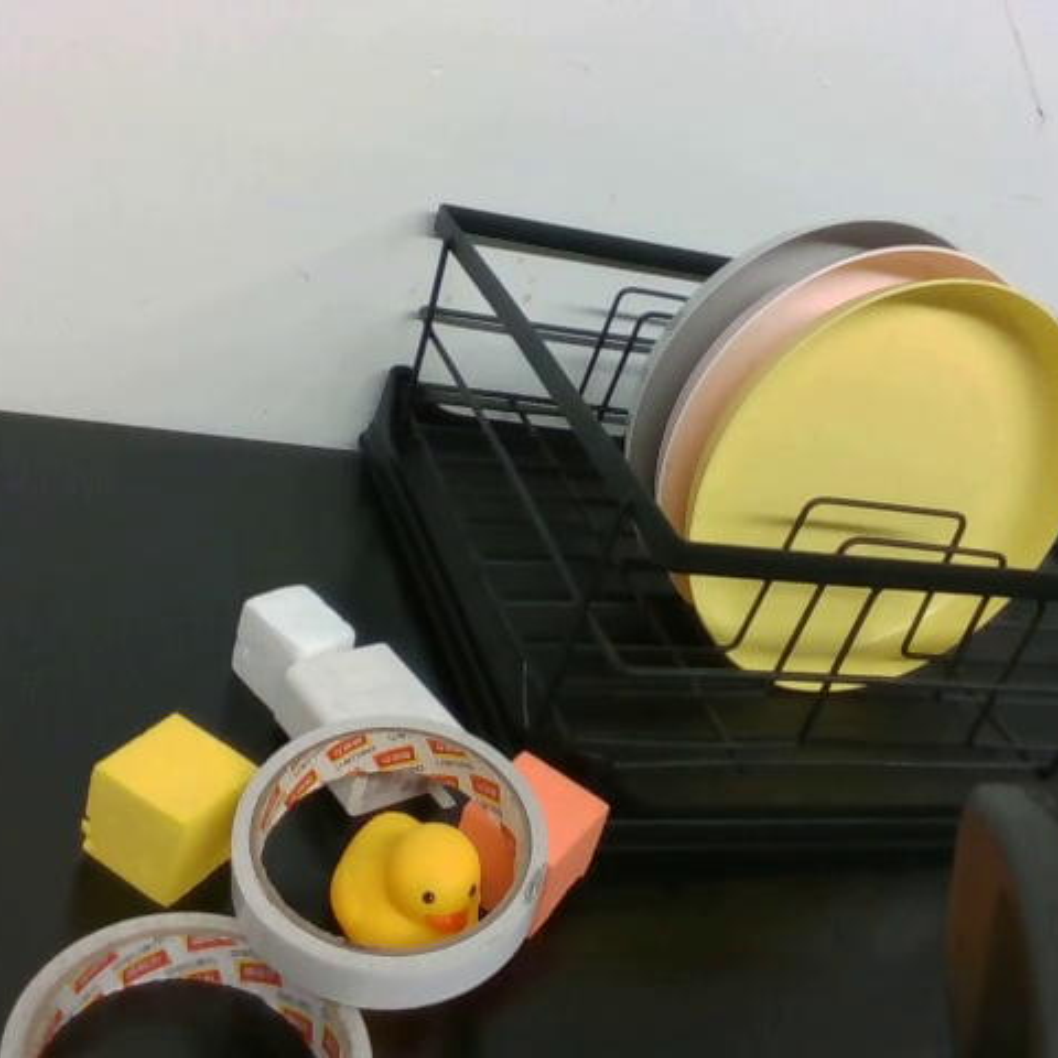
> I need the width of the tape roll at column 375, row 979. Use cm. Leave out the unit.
8.9
